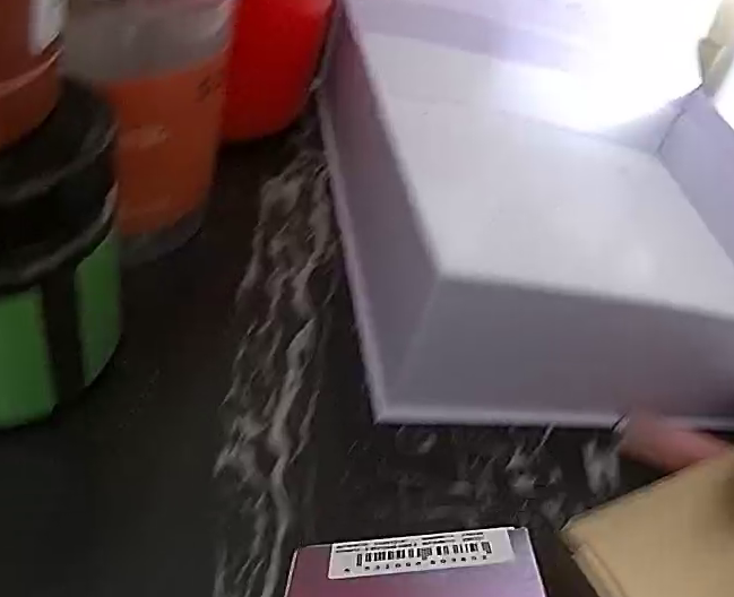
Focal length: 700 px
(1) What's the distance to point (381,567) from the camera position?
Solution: 11.9 cm.
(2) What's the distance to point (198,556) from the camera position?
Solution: 16.4 cm.
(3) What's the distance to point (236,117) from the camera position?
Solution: 29.2 cm.
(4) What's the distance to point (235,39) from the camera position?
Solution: 26.3 cm.
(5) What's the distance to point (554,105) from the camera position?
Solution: 38.6 cm.
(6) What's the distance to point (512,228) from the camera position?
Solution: 30.2 cm.
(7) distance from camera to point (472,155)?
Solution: Approximately 34.2 cm.
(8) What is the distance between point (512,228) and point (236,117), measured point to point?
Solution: That's roughly 12.9 cm.
